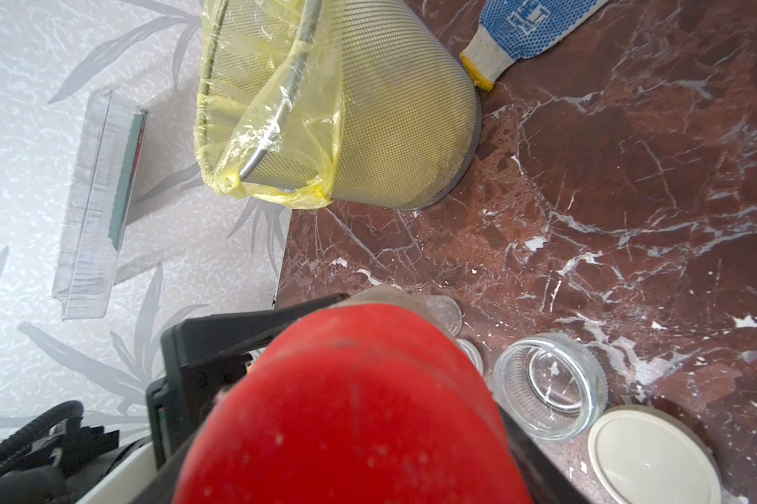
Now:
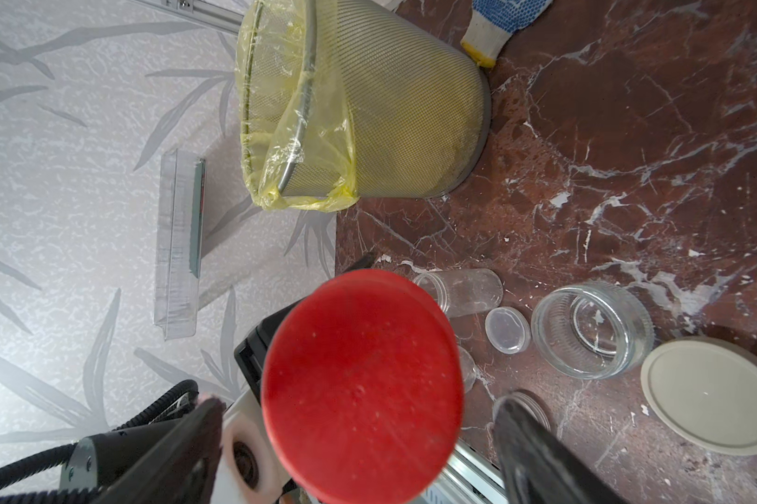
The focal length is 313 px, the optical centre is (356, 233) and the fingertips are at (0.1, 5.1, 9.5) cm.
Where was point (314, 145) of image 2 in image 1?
[296, 136]
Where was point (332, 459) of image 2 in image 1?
out of view
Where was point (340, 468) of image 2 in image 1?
out of view
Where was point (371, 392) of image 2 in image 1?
out of view
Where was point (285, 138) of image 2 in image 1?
[261, 118]
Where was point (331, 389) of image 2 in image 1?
out of view
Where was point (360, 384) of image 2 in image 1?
out of view
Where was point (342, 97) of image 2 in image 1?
[338, 84]
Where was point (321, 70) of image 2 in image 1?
[320, 44]
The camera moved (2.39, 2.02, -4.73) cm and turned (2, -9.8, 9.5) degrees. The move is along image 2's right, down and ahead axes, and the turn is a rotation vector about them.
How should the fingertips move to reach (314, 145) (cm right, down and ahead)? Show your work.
Match in image 1: (296, 136)
Lens distortion: small
Corrected for the turn = (296, 136) rotated by (-2, 9.8, -9.5) degrees = (337, 156)
Parallax in x = 337 - 314 = 23 px
Pixels from centre = 337 - 356 = -19 px
Depth = (focal length * move right - pixels from centre * move ahead) / parallax = (313 * 2.39 - (-19) * (-4.73)) / 23 = (748.07 - 89.87) / 23 = 658.2 / 23 = 28.6 cm
Right of the camera ≈ -3.8 cm
Down from the camera ≈ -7.5 cm
Offset = (right, down, depth) - fingertips = (-3.8, -7.5, 28.6) - (0.1, 5.1, 9.5) = (-3.9, -12.6, 19.1) cm
Between the fingers? no
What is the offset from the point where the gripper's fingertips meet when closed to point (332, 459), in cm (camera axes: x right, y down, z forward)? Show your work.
Match in image 1: out of view, so can't triangulate
Estimated depth ≈ 8.8 cm
Right of the camera ≈ -0.7 cm
Down from the camera ≈ 6.0 cm
Offset = (right, down, depth) - fingertips = (-0.7, 6.0, 8.8) - (0.1, 5.1, 9.5) = (-0.8, 0.9, -0.7) cm
Between the fingers? yes
